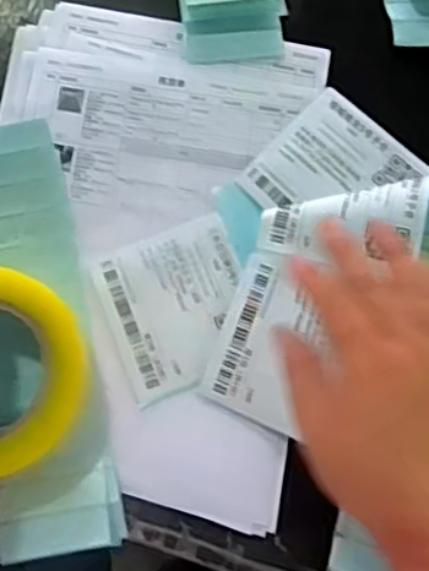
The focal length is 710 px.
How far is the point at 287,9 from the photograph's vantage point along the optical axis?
1.712 feet

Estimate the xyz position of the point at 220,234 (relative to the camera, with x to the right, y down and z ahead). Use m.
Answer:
(0.003, -0.037, 0.505)

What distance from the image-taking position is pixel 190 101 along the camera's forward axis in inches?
20.15

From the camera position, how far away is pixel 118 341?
0.49 metres

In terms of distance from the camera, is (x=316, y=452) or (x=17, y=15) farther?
(x=17, y=15)

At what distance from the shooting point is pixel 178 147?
1.671ft

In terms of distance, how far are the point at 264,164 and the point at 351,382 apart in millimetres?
183

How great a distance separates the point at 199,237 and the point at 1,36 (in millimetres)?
216

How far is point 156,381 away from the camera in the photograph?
494mm

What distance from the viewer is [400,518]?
14.89 inches

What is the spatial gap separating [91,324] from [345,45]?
27.7 cm

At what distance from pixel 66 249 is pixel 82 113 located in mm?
101

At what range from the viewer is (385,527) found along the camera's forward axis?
0.38 metres

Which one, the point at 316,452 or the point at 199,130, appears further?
the point at 199,130

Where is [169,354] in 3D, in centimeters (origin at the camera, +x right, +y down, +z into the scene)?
(-3.2, 4.4, 49.6)

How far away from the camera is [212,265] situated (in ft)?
1.65

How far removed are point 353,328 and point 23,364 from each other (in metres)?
0.23

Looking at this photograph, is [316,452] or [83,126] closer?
[316,452]

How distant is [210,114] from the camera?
51.3 centimetres

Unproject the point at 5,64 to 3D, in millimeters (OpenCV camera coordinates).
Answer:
(-158, -167, 506)

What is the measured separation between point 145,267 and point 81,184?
7.5 cm
